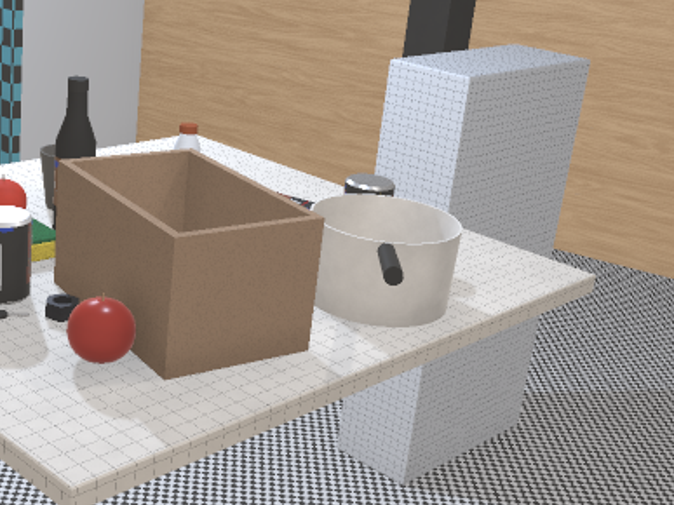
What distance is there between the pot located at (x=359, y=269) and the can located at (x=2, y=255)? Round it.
Approx. 0.4 meters.
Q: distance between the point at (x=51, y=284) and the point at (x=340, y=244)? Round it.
Approx. 0.4 meters.
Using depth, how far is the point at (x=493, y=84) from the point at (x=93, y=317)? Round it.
Approx. 1.5 meters.
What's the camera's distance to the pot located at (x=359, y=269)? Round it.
Approx. 1.4 meters.
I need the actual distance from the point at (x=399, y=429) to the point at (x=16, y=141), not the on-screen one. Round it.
Approx. 1.2 meters.
